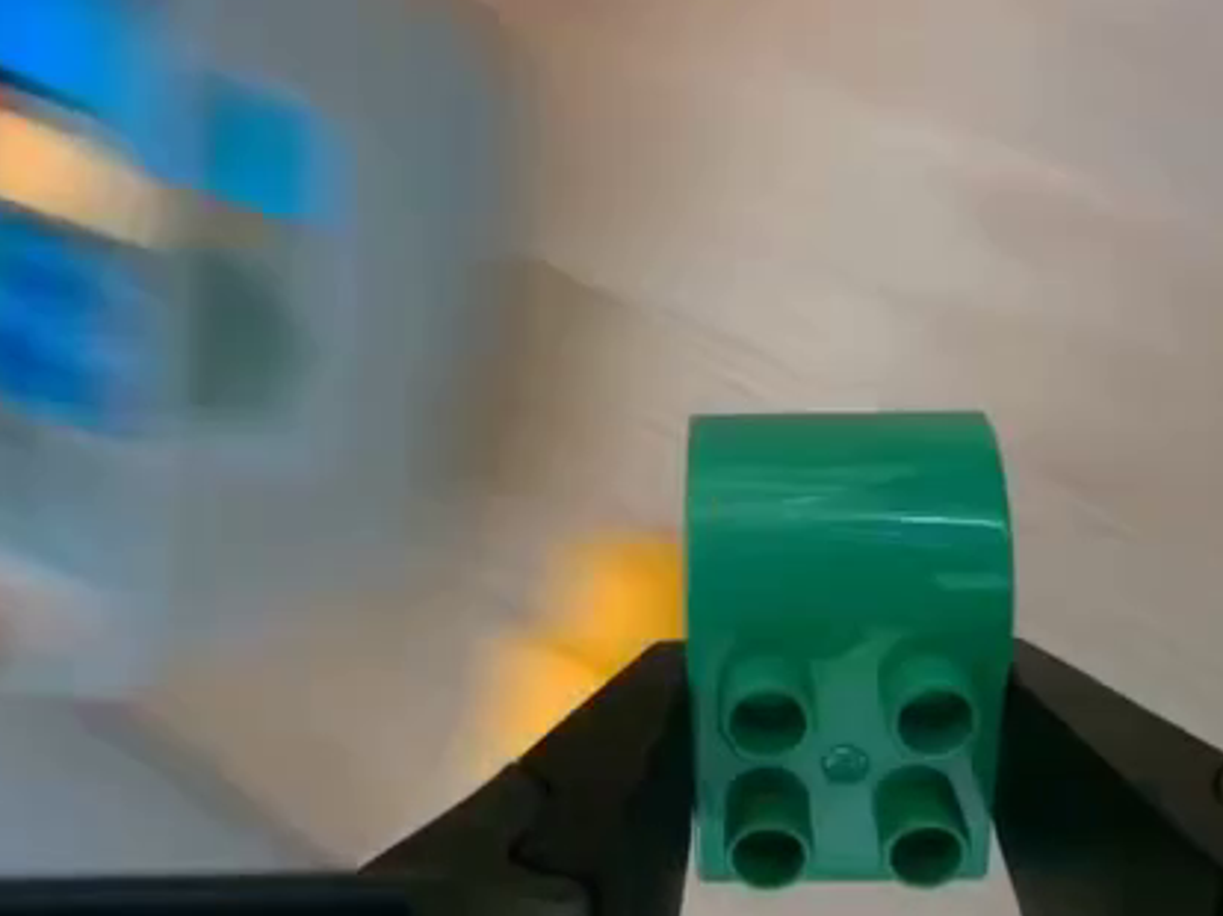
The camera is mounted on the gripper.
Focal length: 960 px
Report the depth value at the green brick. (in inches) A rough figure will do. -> The picture puts the green brick at a depth of 4 inches.
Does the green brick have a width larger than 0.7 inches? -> yes
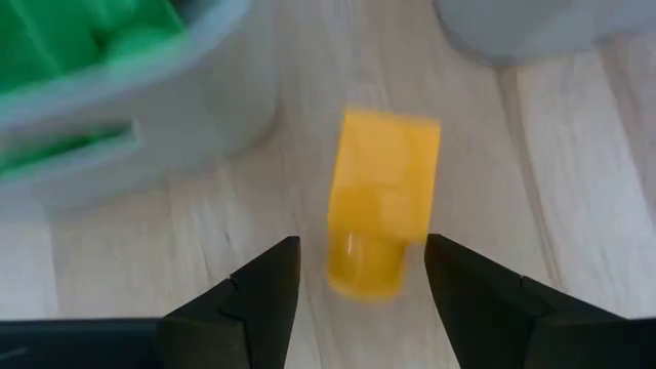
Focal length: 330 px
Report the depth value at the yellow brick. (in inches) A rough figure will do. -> The picture puts the yellow brick at a depth of 4 inches.
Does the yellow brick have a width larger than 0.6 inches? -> yes
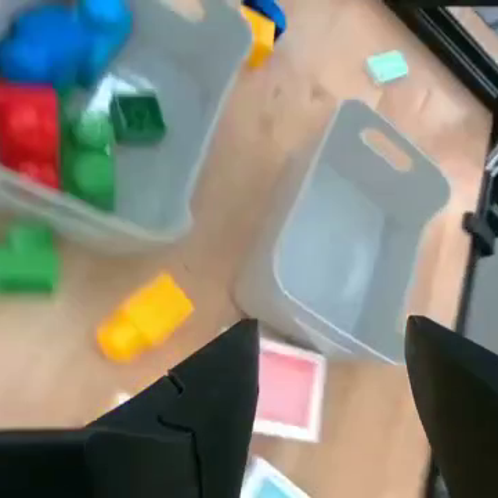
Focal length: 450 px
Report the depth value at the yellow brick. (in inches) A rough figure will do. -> The picture puts the yellow brick at a depth of 11 inches.
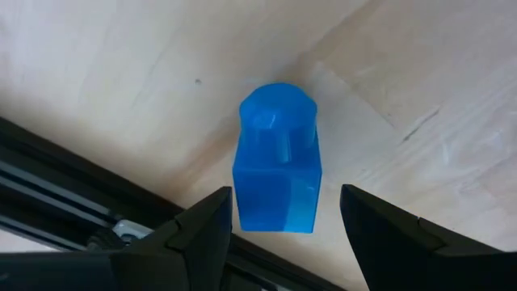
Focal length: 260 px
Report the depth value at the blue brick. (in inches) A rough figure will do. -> The picture puts the blue brick at a depth of 4 inches.
